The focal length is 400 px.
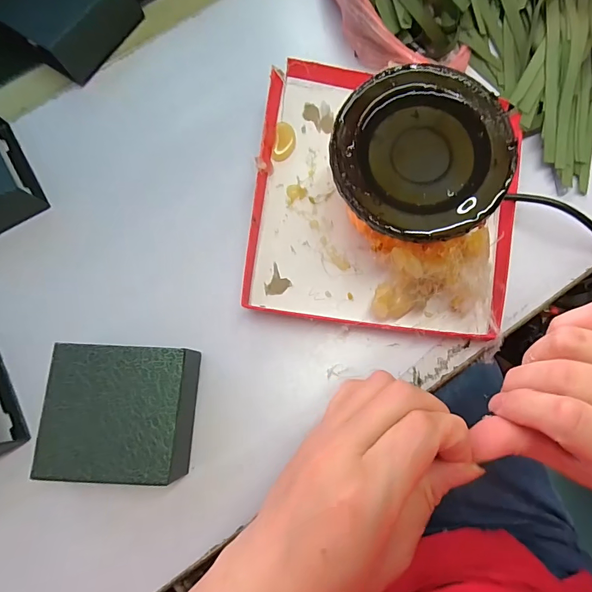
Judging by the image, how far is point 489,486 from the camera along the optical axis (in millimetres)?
368

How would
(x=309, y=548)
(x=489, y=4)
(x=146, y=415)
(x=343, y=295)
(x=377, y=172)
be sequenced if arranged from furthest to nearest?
1. (x=489, y=4)
2. (x=343, y=295)
3. (x=146, y=415)
4. (x=377, y=172)
5. (x=309, y=548)

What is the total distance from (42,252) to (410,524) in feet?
1.162

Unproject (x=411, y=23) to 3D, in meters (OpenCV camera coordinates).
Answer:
(0.098, -0.228, 0.331)

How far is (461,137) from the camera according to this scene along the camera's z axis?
25.2 cm

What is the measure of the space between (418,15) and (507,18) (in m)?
0.086

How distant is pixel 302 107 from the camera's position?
1.099 ft

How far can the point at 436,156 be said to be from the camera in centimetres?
25.5

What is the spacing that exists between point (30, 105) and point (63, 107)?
42 mm

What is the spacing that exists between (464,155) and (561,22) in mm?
184

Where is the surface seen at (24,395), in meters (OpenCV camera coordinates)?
(-0.206, 0.078, 0.335)

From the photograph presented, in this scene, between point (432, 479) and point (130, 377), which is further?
point (130, 377)

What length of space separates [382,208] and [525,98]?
0.608ft

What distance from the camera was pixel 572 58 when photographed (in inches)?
12.00

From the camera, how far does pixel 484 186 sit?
242 millimetres

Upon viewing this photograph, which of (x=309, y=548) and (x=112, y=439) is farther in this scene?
(x=112, y=439)

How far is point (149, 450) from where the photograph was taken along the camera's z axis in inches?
10.89

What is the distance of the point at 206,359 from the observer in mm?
322

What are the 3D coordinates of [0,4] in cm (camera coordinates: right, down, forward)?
(-24.4, -24.5, 37.8)

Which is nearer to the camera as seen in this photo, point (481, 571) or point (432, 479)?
point (432, 479)

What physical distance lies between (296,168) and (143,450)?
0.778ft

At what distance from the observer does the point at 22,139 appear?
385 mm

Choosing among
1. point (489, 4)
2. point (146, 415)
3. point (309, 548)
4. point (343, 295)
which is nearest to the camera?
point (309, 548)
